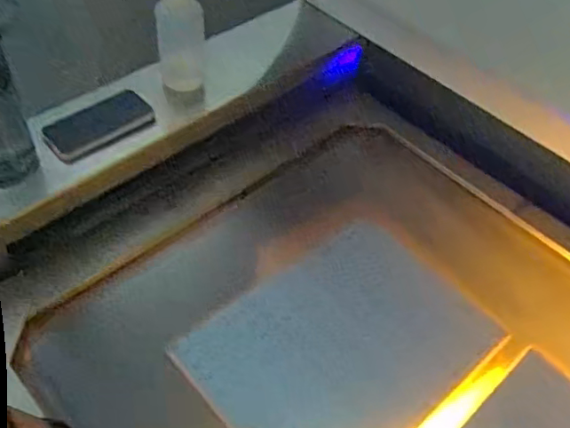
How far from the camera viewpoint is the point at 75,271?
0.811 m

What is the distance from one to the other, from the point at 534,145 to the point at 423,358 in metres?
0.383

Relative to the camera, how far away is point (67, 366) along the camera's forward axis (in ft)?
2.683

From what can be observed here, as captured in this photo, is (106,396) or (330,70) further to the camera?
(330,70)

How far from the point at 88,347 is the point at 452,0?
719mm

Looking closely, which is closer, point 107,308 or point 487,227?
point 107,308

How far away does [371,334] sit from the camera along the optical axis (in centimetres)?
82.4

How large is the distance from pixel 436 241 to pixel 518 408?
293 millimetres

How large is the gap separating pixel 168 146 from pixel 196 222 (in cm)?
12.7

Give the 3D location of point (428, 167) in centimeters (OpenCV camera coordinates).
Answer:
(24.5, -8.0, 99.9)

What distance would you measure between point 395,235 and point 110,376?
0.488 meters

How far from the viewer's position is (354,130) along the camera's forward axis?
3.329ft

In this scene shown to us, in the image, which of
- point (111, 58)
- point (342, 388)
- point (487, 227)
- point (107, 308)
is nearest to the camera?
point (342, 388)

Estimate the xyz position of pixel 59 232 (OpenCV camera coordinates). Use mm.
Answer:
(-305, 25, 793)

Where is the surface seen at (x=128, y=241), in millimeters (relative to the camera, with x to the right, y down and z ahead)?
(-228, 41, 849)

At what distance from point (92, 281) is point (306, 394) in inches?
13.32

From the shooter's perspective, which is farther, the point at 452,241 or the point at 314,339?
the point at 452,241

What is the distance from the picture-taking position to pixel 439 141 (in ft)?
3.261

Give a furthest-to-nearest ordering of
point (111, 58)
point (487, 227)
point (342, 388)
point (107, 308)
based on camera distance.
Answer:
1. point (111, 58)
2. point (487, 227)
3. point (107, 308)
4. point (342, 388)

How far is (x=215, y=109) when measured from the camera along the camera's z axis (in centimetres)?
91.1

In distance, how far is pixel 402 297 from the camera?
2.876ft

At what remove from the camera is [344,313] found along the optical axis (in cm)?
84.1

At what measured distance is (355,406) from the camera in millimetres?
742
